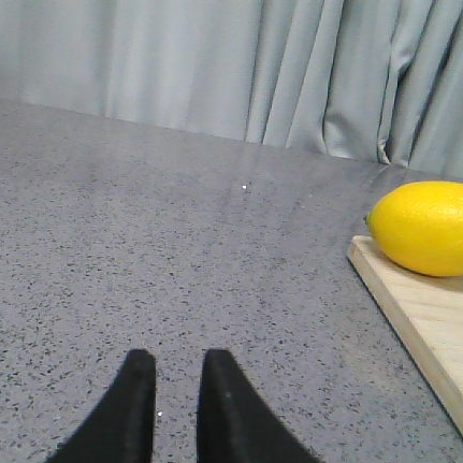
For the fingers to line up with the pale wooden cutting board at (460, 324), the hand should shift 172 mm right.
Measured along the approach axis, the fingertips are short of the pale wooden cutting board by 184 mm.
